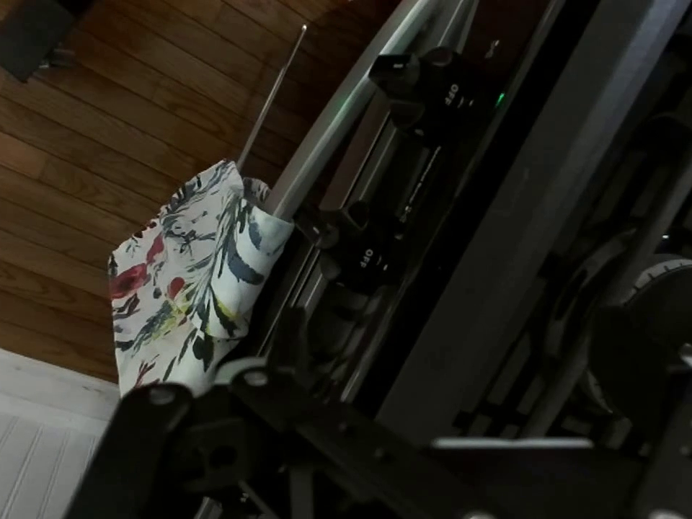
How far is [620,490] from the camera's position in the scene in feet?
0.276

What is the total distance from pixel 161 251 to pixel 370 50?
1.001 feet

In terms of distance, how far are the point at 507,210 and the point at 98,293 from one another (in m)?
1.042

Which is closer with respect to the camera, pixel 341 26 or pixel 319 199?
pixel 319 199

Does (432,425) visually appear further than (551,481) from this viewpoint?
Yes

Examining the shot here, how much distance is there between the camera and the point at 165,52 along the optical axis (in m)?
0.990

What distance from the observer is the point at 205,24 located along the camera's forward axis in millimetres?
994

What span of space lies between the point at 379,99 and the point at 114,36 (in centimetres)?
79.5

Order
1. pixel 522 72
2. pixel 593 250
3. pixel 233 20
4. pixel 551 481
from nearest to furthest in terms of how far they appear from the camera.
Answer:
pixel 551 481 < pixel 522 72 < pixel 593 250 < pixel 233 20

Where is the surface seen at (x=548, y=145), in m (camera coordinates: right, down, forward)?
(0.082, -0.046, 0.214)

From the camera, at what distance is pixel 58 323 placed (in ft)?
3.543

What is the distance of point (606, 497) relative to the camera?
0.083m

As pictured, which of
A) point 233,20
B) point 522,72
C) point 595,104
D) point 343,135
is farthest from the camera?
point 233,20

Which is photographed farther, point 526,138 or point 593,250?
point 593,250

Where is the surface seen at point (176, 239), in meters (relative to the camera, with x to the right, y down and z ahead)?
(-0.157, -0.018, 0.494)

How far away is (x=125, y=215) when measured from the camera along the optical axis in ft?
3.456

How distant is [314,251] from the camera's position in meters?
0.379

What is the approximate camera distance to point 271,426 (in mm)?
100

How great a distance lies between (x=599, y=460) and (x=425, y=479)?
36mm

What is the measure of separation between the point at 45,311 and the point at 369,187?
0.958 metres

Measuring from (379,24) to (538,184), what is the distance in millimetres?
969

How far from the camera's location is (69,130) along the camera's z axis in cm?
98.3

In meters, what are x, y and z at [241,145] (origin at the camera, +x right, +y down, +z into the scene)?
(-0.212, -0.230, 1.075)
